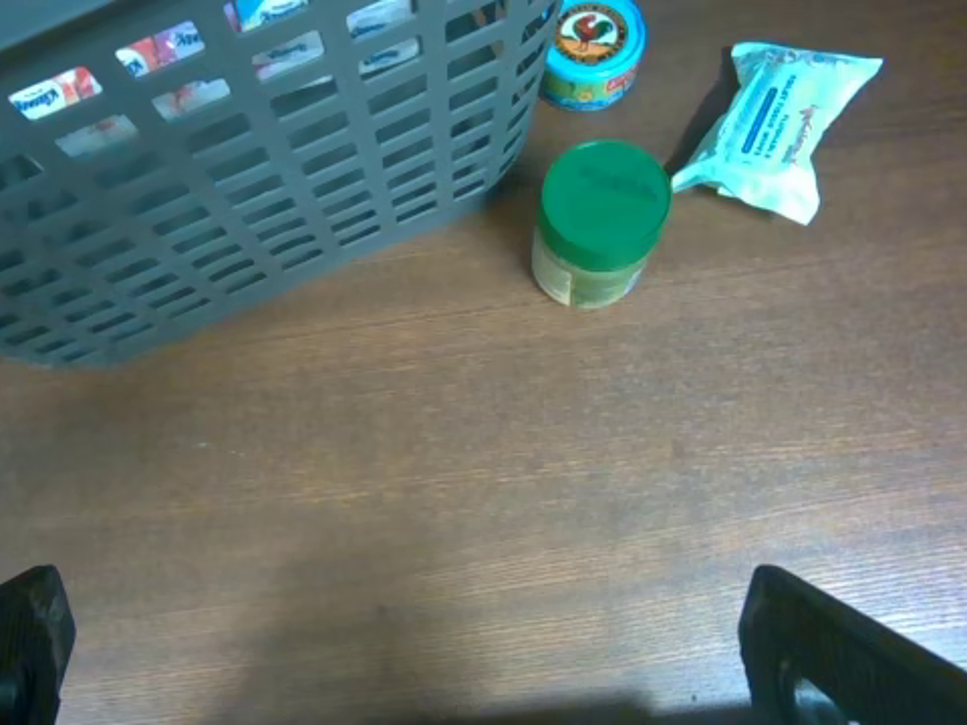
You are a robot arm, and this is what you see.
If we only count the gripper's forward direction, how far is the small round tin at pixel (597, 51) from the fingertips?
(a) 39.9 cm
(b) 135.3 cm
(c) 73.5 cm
(a)
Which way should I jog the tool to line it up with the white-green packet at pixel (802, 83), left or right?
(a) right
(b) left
(a)
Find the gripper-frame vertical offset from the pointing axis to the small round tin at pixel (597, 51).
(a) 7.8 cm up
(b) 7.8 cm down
(a)
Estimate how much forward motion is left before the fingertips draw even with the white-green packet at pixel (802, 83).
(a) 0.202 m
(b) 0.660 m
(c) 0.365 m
(c)
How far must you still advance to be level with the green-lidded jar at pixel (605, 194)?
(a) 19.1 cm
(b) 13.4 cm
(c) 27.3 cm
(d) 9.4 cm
(c)
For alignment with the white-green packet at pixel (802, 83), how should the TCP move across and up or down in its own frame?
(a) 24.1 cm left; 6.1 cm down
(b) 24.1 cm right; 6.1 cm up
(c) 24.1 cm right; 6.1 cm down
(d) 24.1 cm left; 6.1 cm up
(b)
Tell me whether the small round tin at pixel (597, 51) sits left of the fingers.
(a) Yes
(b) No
(b)
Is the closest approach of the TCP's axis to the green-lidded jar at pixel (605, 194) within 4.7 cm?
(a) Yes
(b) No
(b)
